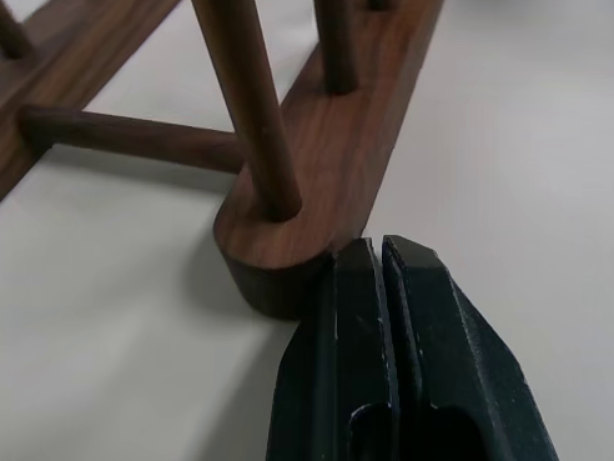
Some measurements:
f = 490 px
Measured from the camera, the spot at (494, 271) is 10.3 cm away.
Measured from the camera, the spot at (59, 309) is 11.4 cm away.
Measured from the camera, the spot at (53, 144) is 14.6 cm away.
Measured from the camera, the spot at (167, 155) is 12.1 cm away.
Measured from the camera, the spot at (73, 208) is 12.8 cm away.
